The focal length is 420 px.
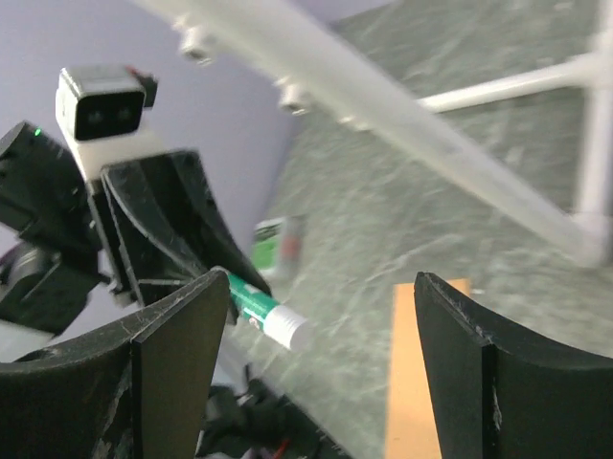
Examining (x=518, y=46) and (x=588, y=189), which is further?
(x=518, y=46)

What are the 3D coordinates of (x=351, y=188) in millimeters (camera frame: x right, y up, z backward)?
(75, 67, -684)

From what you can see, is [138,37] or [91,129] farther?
[138,37]

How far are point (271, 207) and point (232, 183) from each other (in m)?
0.093

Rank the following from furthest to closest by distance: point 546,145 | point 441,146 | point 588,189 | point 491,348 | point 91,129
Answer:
point 546,145 → point 588,189 → point 91,129 → point 441,146 → point 491,348

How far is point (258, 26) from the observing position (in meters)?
0.155

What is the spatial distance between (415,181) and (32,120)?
0.585 metres

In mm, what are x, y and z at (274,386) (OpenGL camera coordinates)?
(-52, -262, -697)

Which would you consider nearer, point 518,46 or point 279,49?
point 279,49

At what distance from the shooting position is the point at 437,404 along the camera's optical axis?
114mm

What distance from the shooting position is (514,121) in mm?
478

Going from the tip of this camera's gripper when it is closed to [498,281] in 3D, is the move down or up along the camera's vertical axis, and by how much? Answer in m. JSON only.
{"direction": "down", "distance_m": 0.039}

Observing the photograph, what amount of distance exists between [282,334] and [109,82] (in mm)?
183

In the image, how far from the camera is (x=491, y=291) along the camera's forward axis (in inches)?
17.49

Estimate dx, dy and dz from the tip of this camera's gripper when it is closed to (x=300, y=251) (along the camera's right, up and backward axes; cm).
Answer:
(-1.6, -2.0, -59.8)

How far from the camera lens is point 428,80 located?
61.2cm

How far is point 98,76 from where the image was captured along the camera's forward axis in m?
0.261

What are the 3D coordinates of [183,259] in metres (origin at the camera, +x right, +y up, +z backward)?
(-0.076, -0.019, -0.267)

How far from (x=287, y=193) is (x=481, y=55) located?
433 millimetres

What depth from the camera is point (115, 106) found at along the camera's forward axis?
264 mm

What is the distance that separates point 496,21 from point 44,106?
679 mm

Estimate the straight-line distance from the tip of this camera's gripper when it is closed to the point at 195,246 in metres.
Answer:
0.155

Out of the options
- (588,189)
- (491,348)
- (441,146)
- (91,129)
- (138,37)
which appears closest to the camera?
(491,348)

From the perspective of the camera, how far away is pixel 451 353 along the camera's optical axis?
0.321 feet

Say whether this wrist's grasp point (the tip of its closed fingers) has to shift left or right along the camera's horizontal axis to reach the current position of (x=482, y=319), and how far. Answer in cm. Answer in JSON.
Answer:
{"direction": "right", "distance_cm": 3.4}

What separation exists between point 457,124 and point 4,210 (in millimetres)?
498

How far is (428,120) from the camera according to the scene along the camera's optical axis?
0.680 feet
